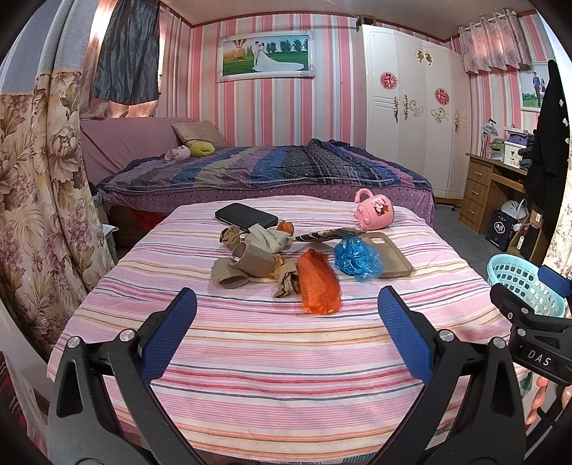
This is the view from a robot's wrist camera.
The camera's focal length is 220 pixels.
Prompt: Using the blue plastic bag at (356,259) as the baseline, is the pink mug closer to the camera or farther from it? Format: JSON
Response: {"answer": "farther"}

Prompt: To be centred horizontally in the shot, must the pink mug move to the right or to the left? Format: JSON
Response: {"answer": "left"}

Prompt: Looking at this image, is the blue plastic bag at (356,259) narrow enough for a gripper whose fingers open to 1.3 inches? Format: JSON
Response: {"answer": false}

